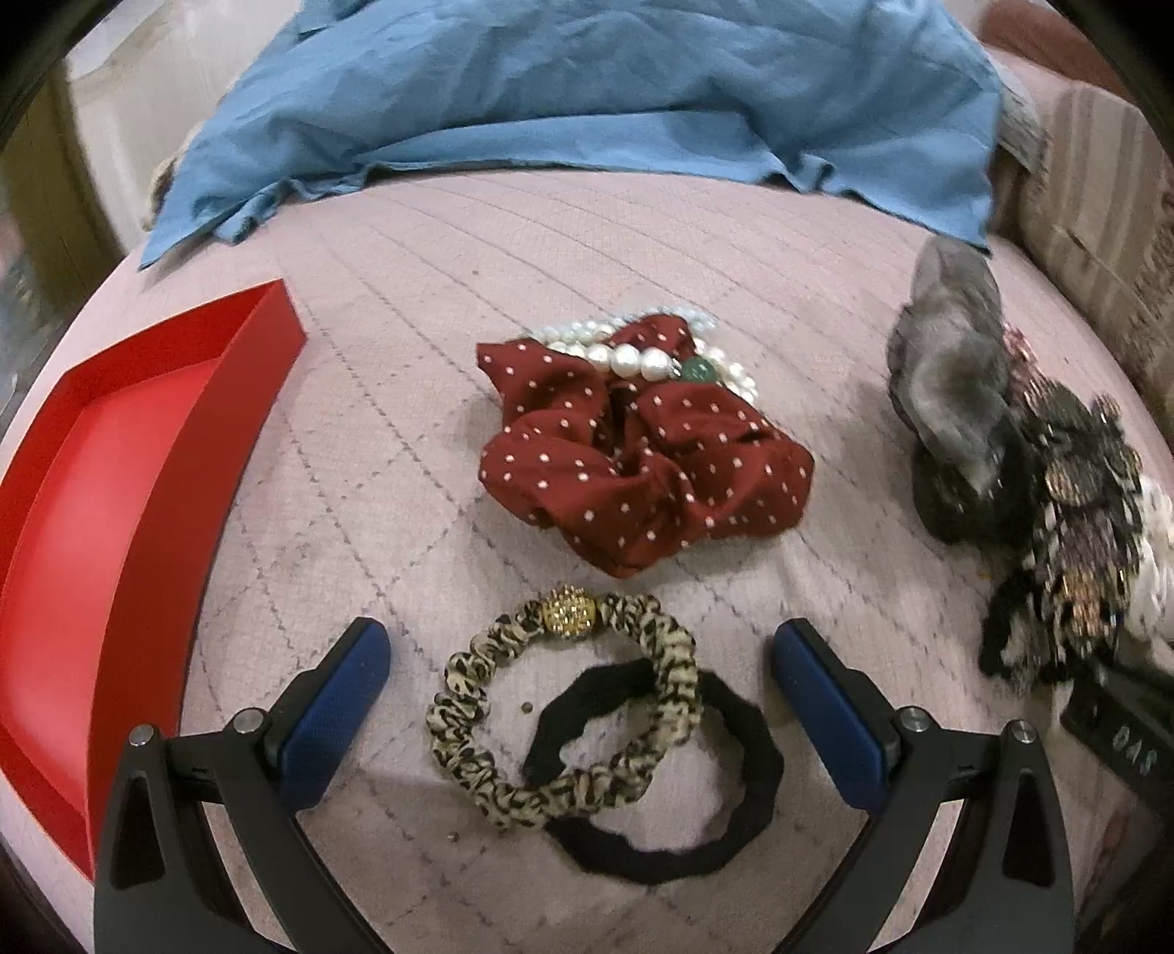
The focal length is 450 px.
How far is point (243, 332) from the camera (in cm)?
12.9
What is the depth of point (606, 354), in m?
0.126
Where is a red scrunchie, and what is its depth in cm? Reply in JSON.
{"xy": [609, 428], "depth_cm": 12.0}
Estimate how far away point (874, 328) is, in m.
0.177
